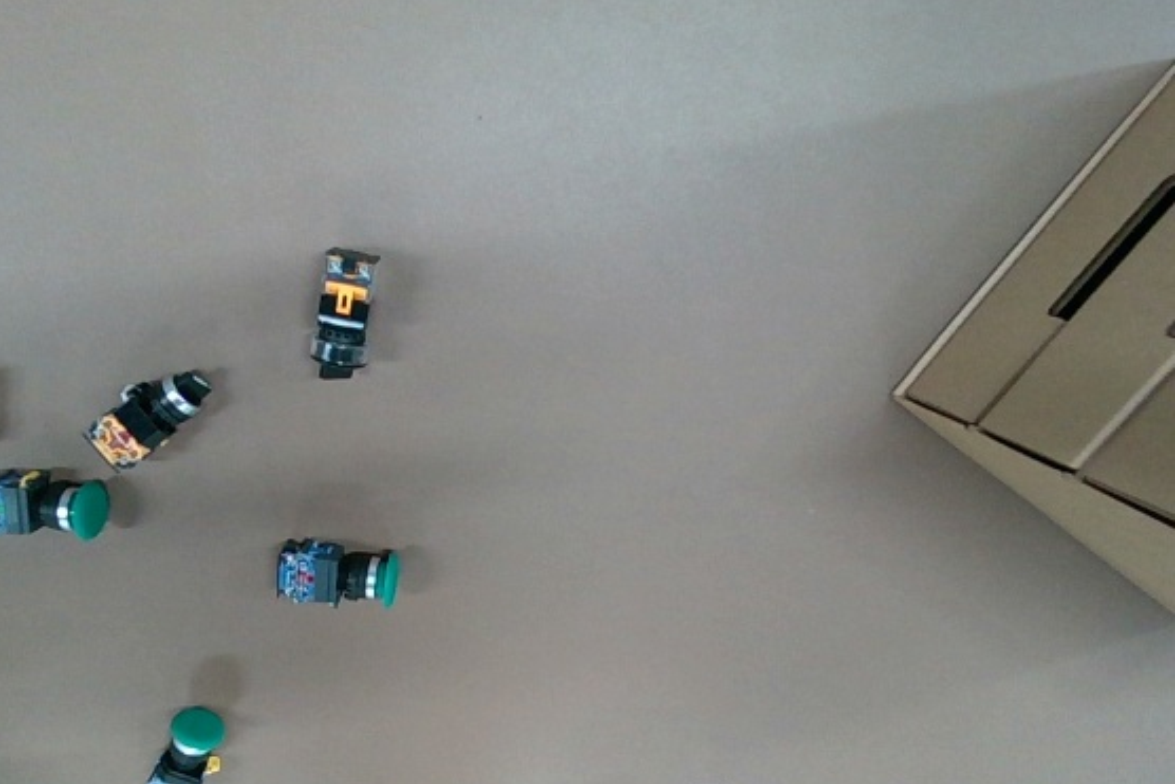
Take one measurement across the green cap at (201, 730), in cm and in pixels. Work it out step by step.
Actual size ~ 3.6 cm
Edges: (172, 730), (225, 730)
Size in the image = 225 - 172 = 53 px
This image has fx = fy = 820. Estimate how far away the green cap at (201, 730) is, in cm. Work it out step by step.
Distance from the camera = focal length * actual size / size in the image = 820 * 3.6 / 53 = 55.7 cm
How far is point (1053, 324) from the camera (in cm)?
44.2
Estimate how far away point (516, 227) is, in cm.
49.5
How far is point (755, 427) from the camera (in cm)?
54.7
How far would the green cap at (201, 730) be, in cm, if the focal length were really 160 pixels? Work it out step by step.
Distance from the camera = focal length * actual size / size in the image = 160 * 3.6 / 53 = 10.9 cm
